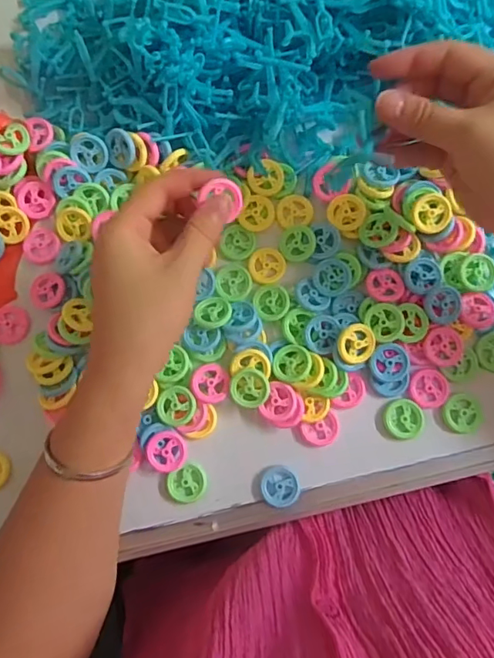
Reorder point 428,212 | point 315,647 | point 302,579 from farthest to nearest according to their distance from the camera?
point 428,212 > point 302,579 > point 315,647

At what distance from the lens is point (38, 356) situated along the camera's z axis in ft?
1.240

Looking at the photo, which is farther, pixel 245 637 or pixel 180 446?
pixel 180 446

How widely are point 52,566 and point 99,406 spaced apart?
97mm

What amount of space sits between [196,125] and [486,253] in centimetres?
24.9

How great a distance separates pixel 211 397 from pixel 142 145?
0.201 m

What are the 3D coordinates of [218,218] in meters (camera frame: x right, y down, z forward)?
(-0.017, -0.068, 0.306)

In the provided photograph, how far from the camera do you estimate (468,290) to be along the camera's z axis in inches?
15.55

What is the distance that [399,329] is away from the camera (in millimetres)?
379

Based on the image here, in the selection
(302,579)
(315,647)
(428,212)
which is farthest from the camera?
(428,212)

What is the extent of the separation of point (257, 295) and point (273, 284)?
1.6 cm

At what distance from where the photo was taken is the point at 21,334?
395 millimetres

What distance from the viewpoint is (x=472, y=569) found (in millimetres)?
343

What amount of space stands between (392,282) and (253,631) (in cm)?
25.6

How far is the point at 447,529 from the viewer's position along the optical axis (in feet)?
1.234

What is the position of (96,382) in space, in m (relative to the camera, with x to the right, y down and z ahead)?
(-0.087, 0.030, 0.290)

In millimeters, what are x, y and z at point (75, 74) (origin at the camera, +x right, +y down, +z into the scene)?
(-140, -209, 401)

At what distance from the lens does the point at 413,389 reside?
391mm

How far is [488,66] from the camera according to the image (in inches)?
11.40

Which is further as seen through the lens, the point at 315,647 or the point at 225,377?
the point at 225,377

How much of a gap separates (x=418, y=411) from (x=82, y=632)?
0.274 metres

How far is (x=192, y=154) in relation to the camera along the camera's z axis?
0.394 meters

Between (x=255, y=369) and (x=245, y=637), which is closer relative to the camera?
(x=245, y=637)
